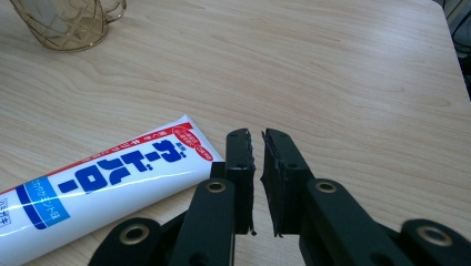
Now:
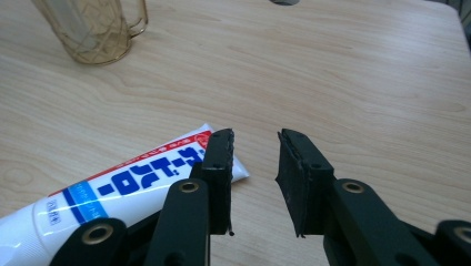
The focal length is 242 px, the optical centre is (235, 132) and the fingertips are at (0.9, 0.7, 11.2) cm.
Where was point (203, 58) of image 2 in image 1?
[185, 46]
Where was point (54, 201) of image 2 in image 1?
[5, 199]
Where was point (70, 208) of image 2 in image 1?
[22, 207]
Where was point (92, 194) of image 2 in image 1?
[52, 191]
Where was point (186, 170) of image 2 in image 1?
[159, 164]
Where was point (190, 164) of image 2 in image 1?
[165, 159]
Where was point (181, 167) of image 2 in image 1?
[155, 162]
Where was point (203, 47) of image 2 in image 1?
[186, 35]
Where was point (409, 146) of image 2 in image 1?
[395, 141]
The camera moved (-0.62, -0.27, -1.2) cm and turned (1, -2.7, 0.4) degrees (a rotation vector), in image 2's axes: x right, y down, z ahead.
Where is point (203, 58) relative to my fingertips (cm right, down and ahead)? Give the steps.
Match in image 1: (185, 46)
Lens distortion: small
With the camera's turn undone = (185, 46) rotated by (-1, 2.7, -0.4) degrees = (196, 52)
Disparity in x = 196 - 203 = -7 px, too small to triangulate
Estimated depth ~ 28.1 cm
Right of the camera ~ -3.6 cm
Down from the camera ~ -8.7 cm
Offset = (right, down, depth) - fingertips = (-3.6, -8.7, 28.1) - (0.9, 0.7, 11.2) = (-4.5, -9.4, 16.9) cm
Would the fingertips close on that exact spot? no
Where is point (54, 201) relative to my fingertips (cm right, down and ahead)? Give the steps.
Match in image 1: (5, 199)
Lens distortion: small
With the camera's turn undone = (5, 199) rotated by (-1, 2.7, -0.4) degrees = (25, 202)
Disparity in x = 25 - 54 = -29 px
Pixels from centre = 25 - 235 = -210 px
Depth = (focal length * move right - pixels from centre * move ahead) / disparity = (242 * (-0.62) - (-210) * (-1.2)) / (-29) = (-150.04 - 252) / (-29) = -402.04 / (-29) = 13.9 cm
Right of the camera = (x - centre x) * depth / focal length = (54 - 235) * 13.9 / 242 = -10.4 cm
Down from the camera = (y - centre y) * depth / focal length = (201 - 132) * 13.9 / 242 = 4.0 cm
Offset = (right, down, depth) - fingertips = (-10.4, 4.0, 13.9) - (0.9, 0.7, 11.2) = (-11.3, 3.3, 2.7) cm
Would the fingertips close on that exact spot? no
